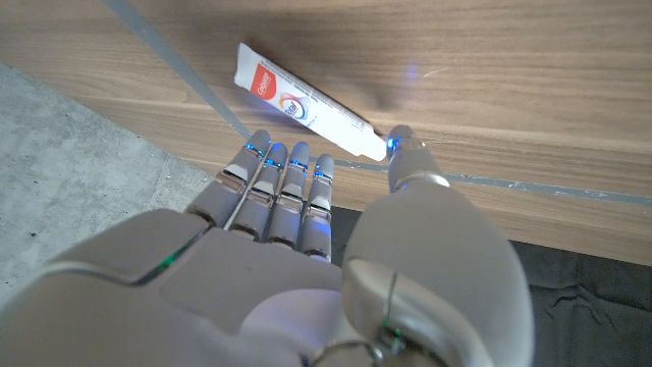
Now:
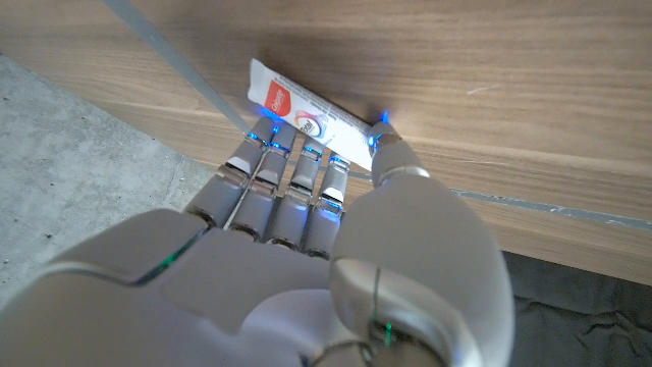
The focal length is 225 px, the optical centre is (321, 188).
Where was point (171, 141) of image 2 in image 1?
[157, 138]
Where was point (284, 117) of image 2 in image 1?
[270, 100]
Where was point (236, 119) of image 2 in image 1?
[224, 111]
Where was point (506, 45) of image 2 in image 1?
[447, 33]
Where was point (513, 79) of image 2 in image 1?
[457, 62]
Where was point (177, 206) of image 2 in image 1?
[165, 204]
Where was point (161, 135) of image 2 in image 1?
[147, 131]
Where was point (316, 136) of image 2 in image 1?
[299, 117]
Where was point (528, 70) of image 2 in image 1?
[467, 55]
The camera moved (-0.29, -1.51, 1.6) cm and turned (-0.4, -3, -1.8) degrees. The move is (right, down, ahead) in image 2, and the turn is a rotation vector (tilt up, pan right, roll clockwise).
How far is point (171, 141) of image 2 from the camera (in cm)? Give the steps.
Match in image 1: (157, 138)
Lens distortion: small
Without the rotation = (157, 138) rotated by (0.4, 3, 1.8) degrees = (176, 133)
Parallax in y = 133 - 141 = -8 px, too small to triangulate
Depth ≈ 34.0 cm
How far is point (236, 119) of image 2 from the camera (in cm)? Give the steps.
Match in image 1: (224, 111)
Lens distortion: small
Without the rotation = (224, 111) rotated by (0.4, 3, 1.8) degrees = (240, 108)
Parallax in y = 108 - 119 = -11 px
Pixels from centre = 108 - 188 = -80 px
Depth = (focal length × move down - pixels from centre × move ahead) / parallax = (225 × (-1.51) - (-80) × 1.6) / (-11) = (-339.75 - (-128)) / (-11) = -211.75 / (-11) = 19.2 cm
